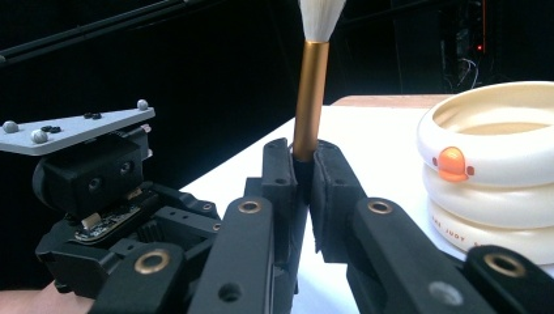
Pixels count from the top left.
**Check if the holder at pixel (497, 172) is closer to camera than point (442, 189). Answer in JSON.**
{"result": true}

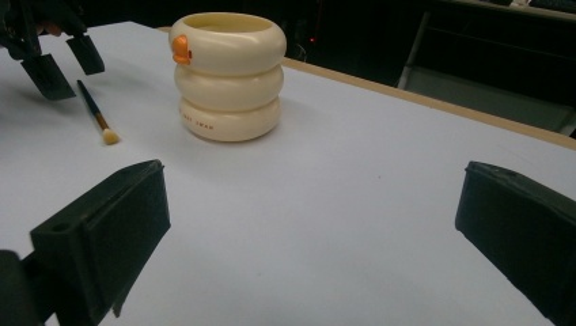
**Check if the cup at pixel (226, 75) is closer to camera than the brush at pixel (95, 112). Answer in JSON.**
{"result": true}

